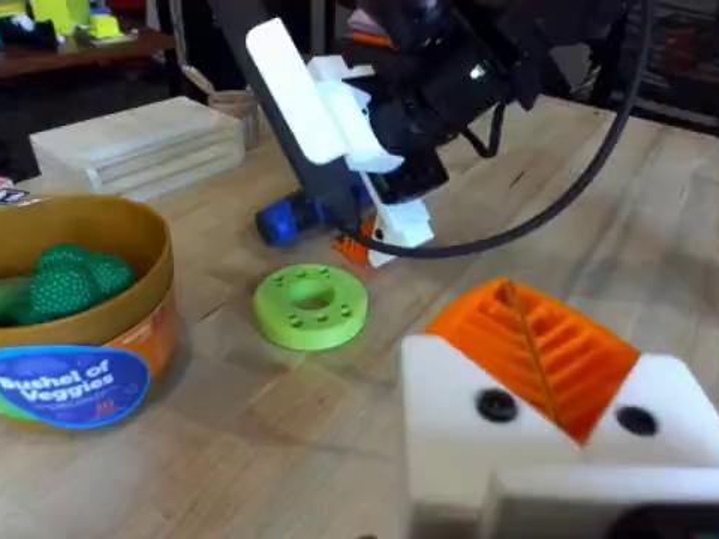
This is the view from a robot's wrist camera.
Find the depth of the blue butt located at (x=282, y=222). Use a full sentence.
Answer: Relative to the camera, the blue butt located at (x=282, y=222) sits at a depth of 49.0 cm.
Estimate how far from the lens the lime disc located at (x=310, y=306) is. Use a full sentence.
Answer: The range from the camera to the lime disc located at (x=310, y=306) is 43.2 cm.
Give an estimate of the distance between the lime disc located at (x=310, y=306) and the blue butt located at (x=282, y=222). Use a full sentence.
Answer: In the real scene, the lime disc located at (x=310, y=306) and the blue butt located at (x=282, y=222) are separated by 9.7 cm, point to point.
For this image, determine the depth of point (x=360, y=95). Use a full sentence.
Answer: Measured from the camera, point (x=360, y=95) is 34.9 cm away.
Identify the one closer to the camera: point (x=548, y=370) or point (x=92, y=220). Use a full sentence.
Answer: Looking at point (x=548, y=370) and point (x=92, y=220), what sits nearer the lens is point (x=548, y=370).
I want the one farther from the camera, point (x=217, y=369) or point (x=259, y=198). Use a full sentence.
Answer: Of point (x=217, y=369) and point (x=259, y=198), the camera is farther from point (x=259, y=198).
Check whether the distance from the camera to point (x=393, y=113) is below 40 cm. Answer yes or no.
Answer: yes
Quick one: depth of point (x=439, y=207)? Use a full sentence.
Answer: Point (x=439, y=207) is at a depth of 59.5 cm.
